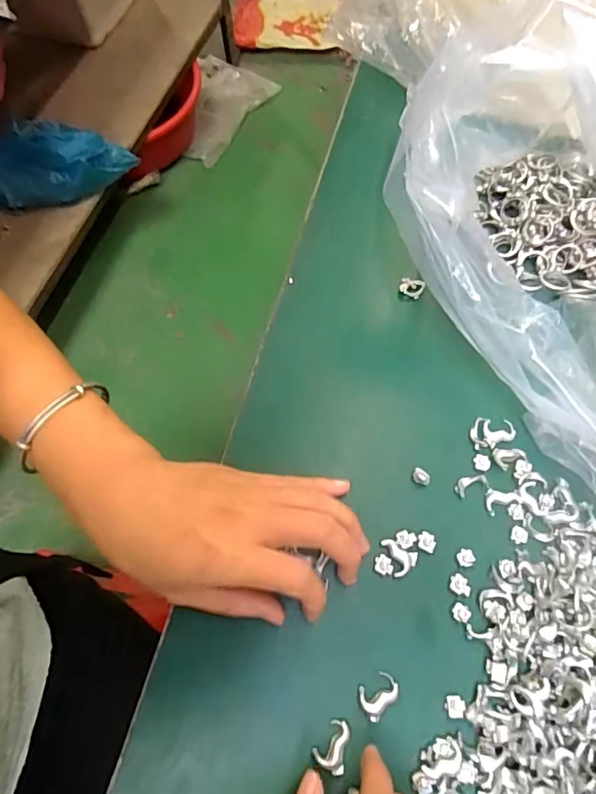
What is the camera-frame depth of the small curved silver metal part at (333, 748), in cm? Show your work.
Opposite edges: (343, 719), (333, 777)
Physical size across the view ≈ 2.8 cm
Apparent size = √((343 - 333)² + (777 - 719)²) = 59 px
Focal length ≈ 520 px
Depth = focal length · physical size / apparent size = 520 · 2.8 / 59 = 24.7 cm
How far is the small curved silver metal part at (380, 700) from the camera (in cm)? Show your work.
Opposite edges: (359, 708), (398, 684)
Physical size across the view ≈ 2.2 cm
Apparent size = √((398 - 359)² + (708 - 684)²) = 46 px
Depth = focal length · physical size / apparent size = 520 · 2.2 / 46 = 24.9 cm
